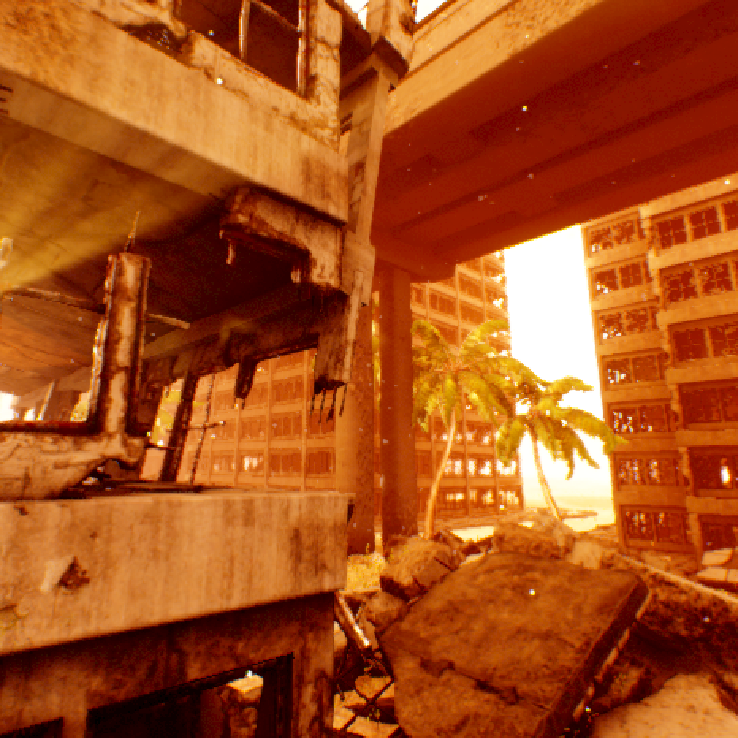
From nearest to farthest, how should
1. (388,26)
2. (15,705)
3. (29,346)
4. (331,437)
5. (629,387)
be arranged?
(15,705) → (388,26) → (29,346) → (629,387) → (331,437)

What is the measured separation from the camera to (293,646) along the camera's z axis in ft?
12.0

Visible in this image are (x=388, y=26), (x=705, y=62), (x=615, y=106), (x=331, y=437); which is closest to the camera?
(x=388, y=26)

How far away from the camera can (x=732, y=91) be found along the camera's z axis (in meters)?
16.1

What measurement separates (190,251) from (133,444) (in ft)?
9.10

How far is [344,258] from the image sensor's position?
5073 mm

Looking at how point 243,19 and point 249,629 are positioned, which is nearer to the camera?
point 249,629

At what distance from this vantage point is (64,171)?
4.00 metres

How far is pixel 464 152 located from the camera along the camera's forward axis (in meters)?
19.2

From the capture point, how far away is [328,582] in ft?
12.5

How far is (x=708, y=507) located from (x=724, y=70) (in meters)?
18.4

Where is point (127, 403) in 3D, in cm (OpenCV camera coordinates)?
(-147, 20, 299)

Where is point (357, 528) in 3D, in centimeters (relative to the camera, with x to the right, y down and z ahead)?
(-59, 651, 2144)

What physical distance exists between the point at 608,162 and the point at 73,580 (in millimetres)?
22046

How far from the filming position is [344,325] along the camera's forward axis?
4.95m

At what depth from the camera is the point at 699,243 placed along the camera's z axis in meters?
26.4

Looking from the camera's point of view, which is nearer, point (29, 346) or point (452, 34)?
point (29, 346)

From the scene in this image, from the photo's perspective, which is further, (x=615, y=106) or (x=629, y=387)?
(x=629, y=387)

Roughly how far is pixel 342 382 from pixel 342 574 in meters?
1.68

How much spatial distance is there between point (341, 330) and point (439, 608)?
445 cm

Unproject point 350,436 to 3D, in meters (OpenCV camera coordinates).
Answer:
(-0.88, 2.83, 22.07)

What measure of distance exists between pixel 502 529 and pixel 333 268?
304 inches

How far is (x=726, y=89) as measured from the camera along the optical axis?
53.2 feet
